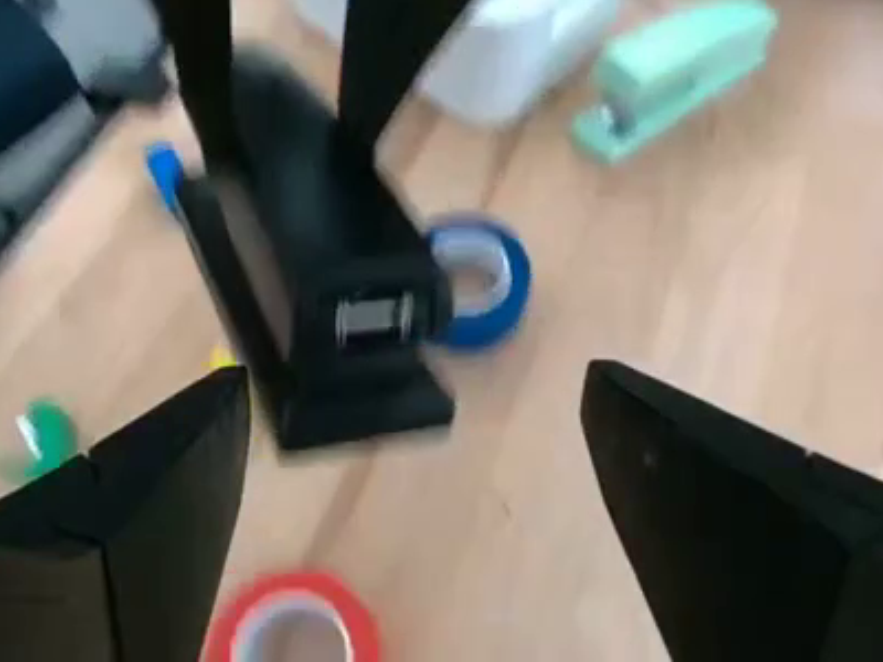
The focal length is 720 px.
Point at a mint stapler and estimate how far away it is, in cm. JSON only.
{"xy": [678, 62], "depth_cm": 34.6}
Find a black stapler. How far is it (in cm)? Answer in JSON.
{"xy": [325, 276], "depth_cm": 12.2}
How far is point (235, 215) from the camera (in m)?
0.156
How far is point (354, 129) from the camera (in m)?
0.167
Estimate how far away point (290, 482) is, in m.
0.305
